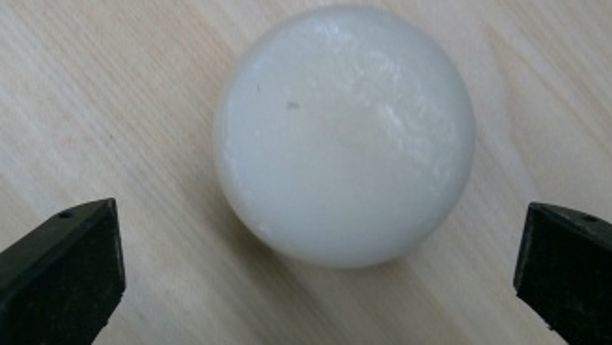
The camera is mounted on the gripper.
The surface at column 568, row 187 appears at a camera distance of 14 centimeters.
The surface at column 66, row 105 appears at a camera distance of 13 centimeters.
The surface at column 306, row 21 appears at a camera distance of 10 centimeters.
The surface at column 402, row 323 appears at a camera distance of 13 centimeters.
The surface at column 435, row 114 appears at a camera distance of 10 centimeters.
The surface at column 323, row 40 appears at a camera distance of 10 centimeters.
